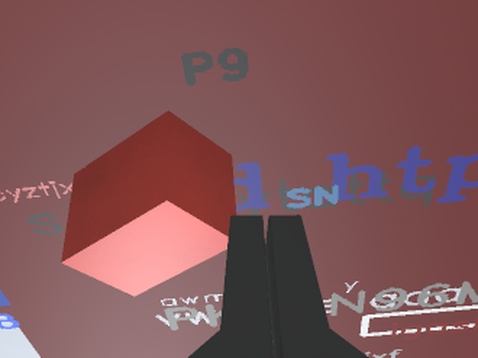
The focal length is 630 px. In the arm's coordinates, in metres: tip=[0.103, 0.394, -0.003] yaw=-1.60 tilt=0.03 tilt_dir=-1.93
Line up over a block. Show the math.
Block: at (151, 207)
Going straight down, the gripper lands at: (241, 62)
Gap right in the picture ~ -0.021 m
Gap up in the picture ~ -0.019 m
Picture right, in the arm's axes = (cos(yaw), sin(yaw)) = (cos(-1.60), sin(-1.60)) = (-0.029, -1.000)
Picture up, in the arm's axes = (-sin(yaw), cos(yaw)) = (1.000, -0.029)
Move = gap right * picture right + gap up * picture up = -0.021 * (-0.029, -1.000) + (-0.019) * (1.000, -0.029) = (-0.018, 0.022) m
New position = tip + move = (0.103, 0.394) + (-0.018, 0.022) = (0.085, 0.416) m
Distance to move = sqrt((-0.018)**2 + 0.022**2) = 0.028 m
Already lined up (within 0.02 m)? 0.028 >= 0.02, so no
